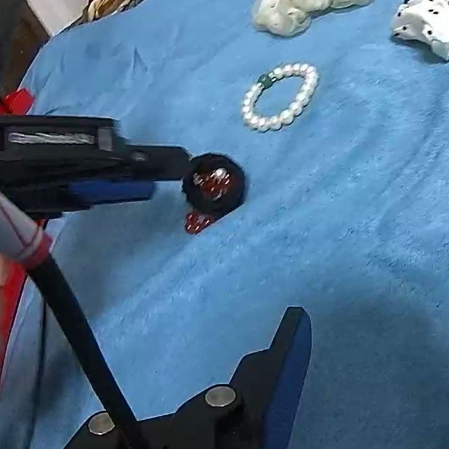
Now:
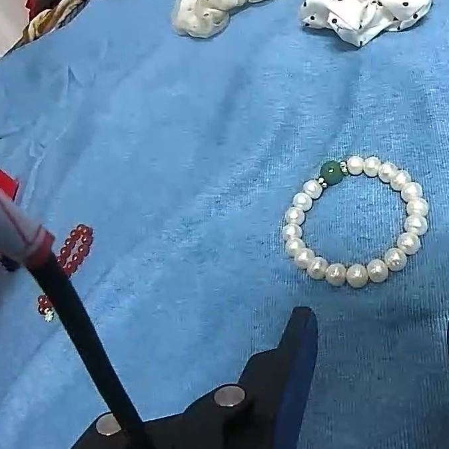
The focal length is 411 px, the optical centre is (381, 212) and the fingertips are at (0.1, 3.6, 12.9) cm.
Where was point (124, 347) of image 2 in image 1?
[194, 323]
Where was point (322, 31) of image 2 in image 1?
[411, 42]
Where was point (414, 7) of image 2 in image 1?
out of view
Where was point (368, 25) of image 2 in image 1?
out of view
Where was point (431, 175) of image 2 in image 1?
out of view
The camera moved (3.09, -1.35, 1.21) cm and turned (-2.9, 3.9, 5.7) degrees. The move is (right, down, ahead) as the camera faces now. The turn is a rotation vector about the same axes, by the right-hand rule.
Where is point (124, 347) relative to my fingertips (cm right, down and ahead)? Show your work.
Same point in image 1: (194, 323)
Lens distortion: too large to triangulate
Depth ~ 18.2 cm
Right of the camera ~ -13.9 cm
Down from the camera ~ 7.3 cm
Offset = (right, down, depth) - fingertips = (-13.9, 7.3, 18.2) - (0.1, 3.6, 12.9) = (-14.0, 3.7, 5.3) cm
Between the fingers? no
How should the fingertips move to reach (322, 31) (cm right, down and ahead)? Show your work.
Same point in image 1: (411, 42)
Lens distortion: too large to triangulate
Depth ~ 27.1 cm
Right of the camera ~ -4.2 cm
Down from the camera ~ -12.9 cm
Offset = (right, down, depth) - fingertips = (-4.2, -12.9, 27.1) - (0.1, 3.6, 12.9) = (-4.3, -16.5, 14.2) cm
Between the fingers? no
